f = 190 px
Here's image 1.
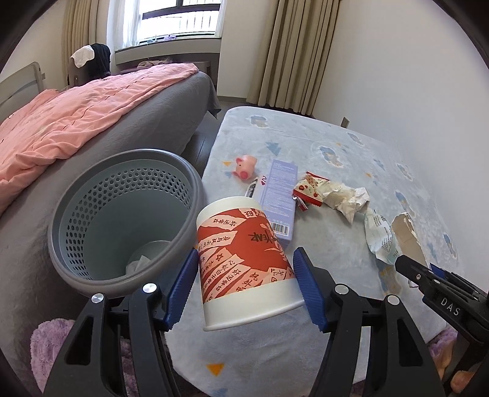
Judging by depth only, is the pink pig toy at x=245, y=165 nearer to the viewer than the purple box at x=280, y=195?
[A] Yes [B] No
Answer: B
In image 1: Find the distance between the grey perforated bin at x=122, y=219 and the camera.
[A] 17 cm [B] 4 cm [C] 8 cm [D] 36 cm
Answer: D
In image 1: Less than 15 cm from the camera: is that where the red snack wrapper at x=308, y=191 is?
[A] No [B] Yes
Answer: A
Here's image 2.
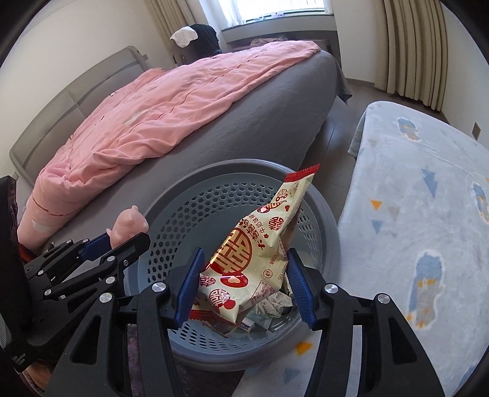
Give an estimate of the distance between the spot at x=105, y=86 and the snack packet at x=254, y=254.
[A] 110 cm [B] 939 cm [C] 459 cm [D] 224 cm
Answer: D
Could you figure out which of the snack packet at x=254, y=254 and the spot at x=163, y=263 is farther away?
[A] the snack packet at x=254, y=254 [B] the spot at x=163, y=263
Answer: B
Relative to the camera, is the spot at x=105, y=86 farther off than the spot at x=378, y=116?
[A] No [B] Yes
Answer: B
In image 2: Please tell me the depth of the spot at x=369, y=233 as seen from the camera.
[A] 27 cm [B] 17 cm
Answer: B
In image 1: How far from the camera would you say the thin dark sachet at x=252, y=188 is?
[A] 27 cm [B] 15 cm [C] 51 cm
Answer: A
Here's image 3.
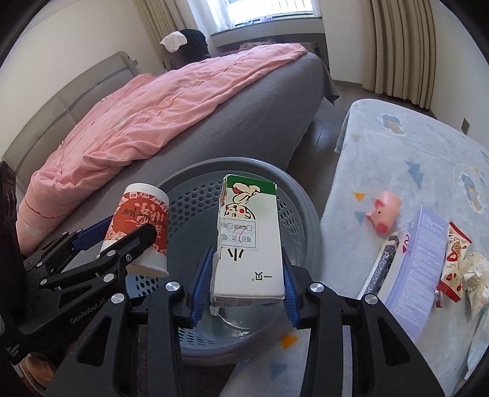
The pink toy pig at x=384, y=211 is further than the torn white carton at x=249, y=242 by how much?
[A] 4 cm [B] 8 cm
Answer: A
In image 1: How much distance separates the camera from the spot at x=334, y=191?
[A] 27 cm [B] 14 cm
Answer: A
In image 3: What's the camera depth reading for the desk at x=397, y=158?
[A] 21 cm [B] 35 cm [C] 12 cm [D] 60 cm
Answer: A
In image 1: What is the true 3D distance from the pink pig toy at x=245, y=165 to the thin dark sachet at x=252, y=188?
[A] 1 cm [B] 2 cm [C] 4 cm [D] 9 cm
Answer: C
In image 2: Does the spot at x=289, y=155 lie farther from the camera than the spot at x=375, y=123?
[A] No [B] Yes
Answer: B
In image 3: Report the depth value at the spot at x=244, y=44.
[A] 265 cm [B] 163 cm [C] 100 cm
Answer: B
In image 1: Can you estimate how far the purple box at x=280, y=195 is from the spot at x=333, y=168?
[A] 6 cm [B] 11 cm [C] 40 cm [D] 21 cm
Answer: D
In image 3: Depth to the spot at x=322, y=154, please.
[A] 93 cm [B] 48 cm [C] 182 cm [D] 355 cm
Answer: A
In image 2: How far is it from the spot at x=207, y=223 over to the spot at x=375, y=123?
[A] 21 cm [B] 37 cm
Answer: B
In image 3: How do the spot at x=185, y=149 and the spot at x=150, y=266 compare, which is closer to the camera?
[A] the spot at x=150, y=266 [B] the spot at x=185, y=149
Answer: A
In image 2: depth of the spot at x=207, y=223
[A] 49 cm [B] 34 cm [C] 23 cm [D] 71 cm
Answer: B
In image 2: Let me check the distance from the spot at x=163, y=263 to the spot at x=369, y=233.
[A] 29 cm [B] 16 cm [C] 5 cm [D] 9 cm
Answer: A
